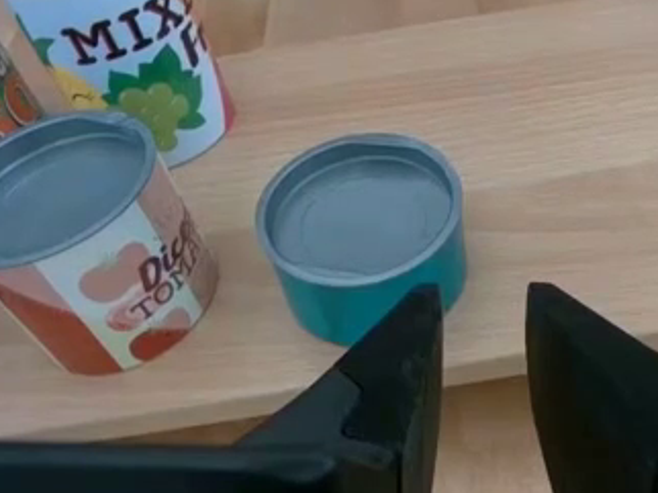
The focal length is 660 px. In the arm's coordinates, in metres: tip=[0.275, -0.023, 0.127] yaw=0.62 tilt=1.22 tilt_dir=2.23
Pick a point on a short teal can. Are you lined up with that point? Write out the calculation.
Short teal can: at (362, 228)
Spot straight below the gripper: below the picture
Gap right in the picture ~ -0.034 m
Gap up in the picture ~ 0.080 m
Picture right, in the arm's axes = (cos(yaw), sin(yaw)) = (cos(0.62), sin(0.62)) = (0.814, 0.581)
Picture up, in the arm's axes = (-sin(yaw), cos(yaw)) = (-0.581, 0.814)
Move = gap right * picture right + gap up * picture up = -0.034 * (0.814, 0.581) + 0.080 * (-0.581, 0.814) = (-0.074, 0.045) m
Target = tip + move = (0.275, -0.023) + (-0.074, 0.045) = (0.201, 0.022) m
Distance to move = sqrt((-0.074)**2 + 0.045**2) = 0.087 m
Lined up (within 0.02 m)? 0.087 >= 0.02, so no
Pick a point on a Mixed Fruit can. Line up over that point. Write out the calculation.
Mixed Fruit can: at (119, 33)
Spot straight below the gripper: below the picture
Gap right in the picture ~ -0.120 m
Gap up in the picture ~ 0.145 m
Picture right, in the arm's axes = (cos(yaw), sin(yaw)) = (cos(0.62), sin(0.62)) = (0.814, 0.581)
Picture up, in the arm's axes = (-sin(yaw), cos(yaw)) = (-0.581, 0.814)
Move = gap right * picture right + gap up * picture up = -0.120 * (0.814, 0.581) + 0.145 * (-0.581, 0.814) = (-0.182, 0.048) m
Target = tip + move = (0.275, -0.023) + (-0.182, 0.048) = (0.093, 0.025) m
Distance to move = sqrt((-0.182)**2 + 0.048**2) = 0.188 m
Lined up to begin with (within 0.02 m)? 0.188 >= 0.02, so no
